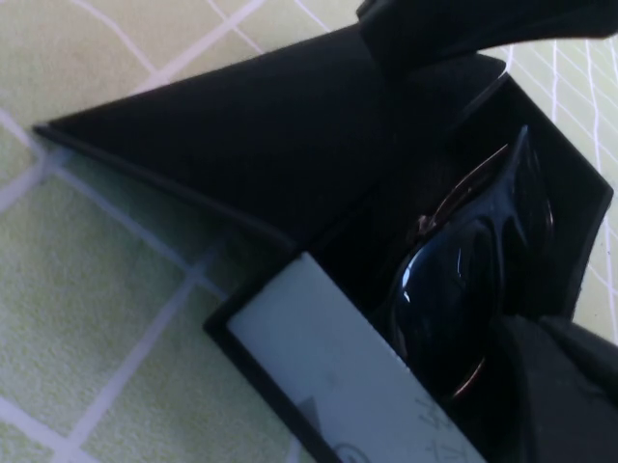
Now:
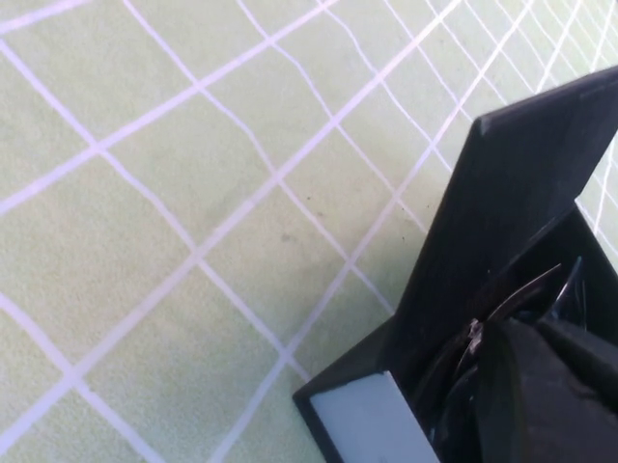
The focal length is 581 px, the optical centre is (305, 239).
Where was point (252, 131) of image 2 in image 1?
[121, 29]
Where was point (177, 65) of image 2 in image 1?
out of view
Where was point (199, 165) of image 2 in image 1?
[48, 62]
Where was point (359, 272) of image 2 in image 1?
hidden
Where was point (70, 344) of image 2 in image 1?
out of view
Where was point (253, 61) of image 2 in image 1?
out of view
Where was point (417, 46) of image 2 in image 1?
out of view
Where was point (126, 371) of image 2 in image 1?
out of view
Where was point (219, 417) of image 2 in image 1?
[103, 350]
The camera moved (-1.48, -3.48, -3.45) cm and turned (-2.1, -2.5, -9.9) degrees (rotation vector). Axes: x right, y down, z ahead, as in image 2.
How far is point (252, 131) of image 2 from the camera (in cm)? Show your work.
In image 1: (121, 29)
Lens distortion: small
With the camera's turn undone = (121, 29) rotated by (2.1, 2.5, 9.9) degrees = (186, -19)
Disparity in y = -19 - 131 = -150 px
Pixels from centre = -19 - 239 = -258 px
Depth = (focal length * move down - pixels from centre * move ahead) / disparity = (581 * (-3.48) - (-258) * (-3.45)) / (-150) = (-2021.88 - 890.1) / (-150) = -2911.98 / (-150) = 19.4 cm
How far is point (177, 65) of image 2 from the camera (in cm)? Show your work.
In image 1: out of view, so can't triangulate
Estimated depth: about 19.0 cm
